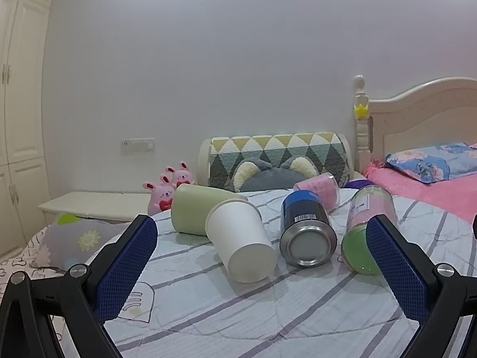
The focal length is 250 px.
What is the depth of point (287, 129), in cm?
133.8
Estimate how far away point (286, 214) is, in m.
0.305
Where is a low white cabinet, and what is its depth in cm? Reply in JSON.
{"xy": [98, 206], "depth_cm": 117.6}
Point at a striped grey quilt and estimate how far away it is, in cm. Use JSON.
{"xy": [249, 337], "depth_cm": 15.4}
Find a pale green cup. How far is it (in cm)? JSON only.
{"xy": [196, 214], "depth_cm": 33.7}
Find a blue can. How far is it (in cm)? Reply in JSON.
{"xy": [305, 228], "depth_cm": 25.5}
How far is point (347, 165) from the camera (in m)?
1.146
